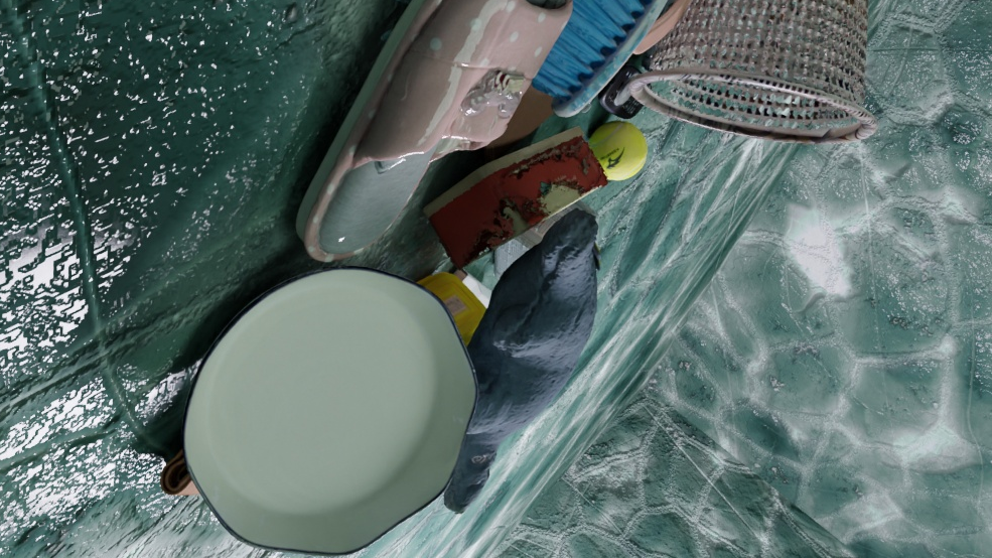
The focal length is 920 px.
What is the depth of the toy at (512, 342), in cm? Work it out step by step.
Opposite edges: (583, 209), (456, 513)
Physical span: about 27.6 cm
Span in pixels = sqrt((583 - 456)^2 + (513 - 209)^2) = 329 px
Distance from the camera = focal length * physical span / span in pixels = 920 * 27.6 / 329 = 77.2 cm
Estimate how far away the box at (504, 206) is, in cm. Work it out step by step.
Opposite edges: (438, 237), (591, 149)
Physical span: about 15.2 cm
Span in pixels = sqrt((591 - 438)^2 + (237 - 149)^2) = 177 px
Distance from the camera = focal length * physical span / span in pixels = 920 * 15.2 / 177 = 79.0 cm
